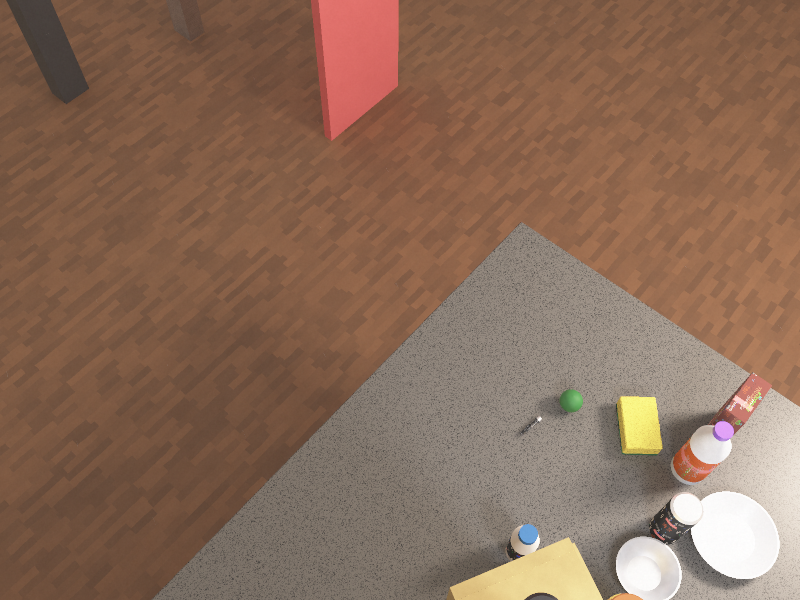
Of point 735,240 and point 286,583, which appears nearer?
point 286,583

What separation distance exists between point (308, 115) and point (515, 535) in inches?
72.58

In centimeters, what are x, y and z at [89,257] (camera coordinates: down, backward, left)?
(-12.9, -246.5, 94.4)

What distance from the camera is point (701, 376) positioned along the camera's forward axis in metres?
1.561

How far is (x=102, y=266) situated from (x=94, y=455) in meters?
0.603

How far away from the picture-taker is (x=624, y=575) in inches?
53.57

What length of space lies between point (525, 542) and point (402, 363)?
1.421 feet

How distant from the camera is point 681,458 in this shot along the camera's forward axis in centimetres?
141.3

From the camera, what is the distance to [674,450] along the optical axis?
4.868 ft

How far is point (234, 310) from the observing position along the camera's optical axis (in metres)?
2.375

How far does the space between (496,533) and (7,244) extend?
1.840m

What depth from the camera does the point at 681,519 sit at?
1285 millimetres

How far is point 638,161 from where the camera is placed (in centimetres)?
267.8

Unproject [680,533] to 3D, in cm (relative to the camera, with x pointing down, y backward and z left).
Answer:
(38.3, -132.9, -46.0)

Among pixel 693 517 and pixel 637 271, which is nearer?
pixel 693 517

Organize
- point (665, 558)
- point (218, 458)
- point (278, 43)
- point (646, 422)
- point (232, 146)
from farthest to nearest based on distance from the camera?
point (278, 43) > point (232, 146) > point (218, 458) > point (646, 422) > point (665, 558)

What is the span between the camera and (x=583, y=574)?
1009mm
